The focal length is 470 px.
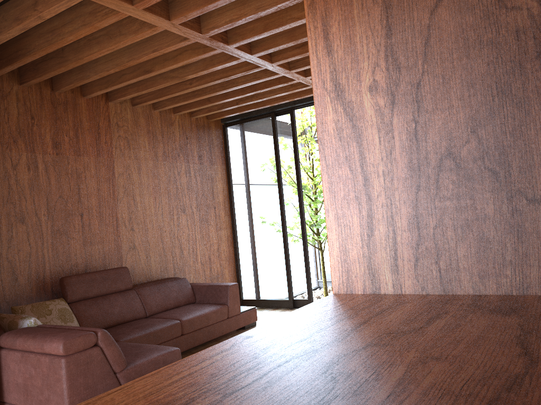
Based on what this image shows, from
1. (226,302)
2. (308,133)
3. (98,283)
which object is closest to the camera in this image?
(98,283)

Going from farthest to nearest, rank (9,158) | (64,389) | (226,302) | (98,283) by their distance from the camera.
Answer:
(226,302) > (98,283) > (9,158) > (64,389)

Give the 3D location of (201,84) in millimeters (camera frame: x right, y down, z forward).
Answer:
(-680, -1077, 4157)

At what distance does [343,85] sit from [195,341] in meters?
3.51

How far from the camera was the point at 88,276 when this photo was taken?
3.80m

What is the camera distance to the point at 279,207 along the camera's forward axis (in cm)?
542

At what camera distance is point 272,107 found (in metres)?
5.39

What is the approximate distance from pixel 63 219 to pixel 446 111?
3.79m

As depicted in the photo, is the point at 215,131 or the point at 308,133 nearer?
the point at 215,131

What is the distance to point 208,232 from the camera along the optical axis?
213 inches

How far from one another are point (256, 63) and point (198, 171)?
196 centimetres

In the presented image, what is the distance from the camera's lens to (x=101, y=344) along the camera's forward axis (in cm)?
250

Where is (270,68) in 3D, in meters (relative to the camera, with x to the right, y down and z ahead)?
(-0.06, -1.13, 3.88)

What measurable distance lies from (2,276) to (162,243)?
1.59m

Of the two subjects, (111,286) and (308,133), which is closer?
(111,286)

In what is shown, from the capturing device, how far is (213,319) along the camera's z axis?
163 inches

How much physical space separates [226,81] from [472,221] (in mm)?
3910

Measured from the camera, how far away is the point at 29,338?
8.10 ft

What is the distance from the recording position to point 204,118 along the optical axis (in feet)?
18.2

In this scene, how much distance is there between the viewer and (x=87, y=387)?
240 centimetres

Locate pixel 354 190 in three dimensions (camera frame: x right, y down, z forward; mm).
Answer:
(132, -26, 808)

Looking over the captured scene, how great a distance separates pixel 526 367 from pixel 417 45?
53 cm

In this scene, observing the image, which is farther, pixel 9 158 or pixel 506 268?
pixel 9 158
